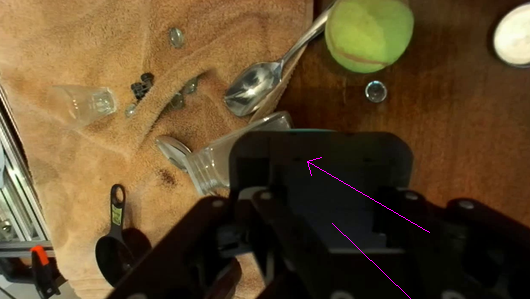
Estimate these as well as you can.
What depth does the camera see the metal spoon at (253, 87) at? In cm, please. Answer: 30.1 centimetres
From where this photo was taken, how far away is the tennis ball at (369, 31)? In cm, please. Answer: 21.2 centimetres
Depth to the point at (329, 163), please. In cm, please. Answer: 14.3 centimetres
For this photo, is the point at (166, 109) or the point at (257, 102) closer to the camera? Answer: the point at (257, 102)
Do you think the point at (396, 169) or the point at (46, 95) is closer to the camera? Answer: the point at (396, 169)
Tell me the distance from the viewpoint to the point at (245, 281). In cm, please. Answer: 40.4 centimetres
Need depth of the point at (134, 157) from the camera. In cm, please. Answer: 39.4 centimetres
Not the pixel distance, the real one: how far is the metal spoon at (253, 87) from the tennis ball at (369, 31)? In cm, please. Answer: 12.2 centimetres
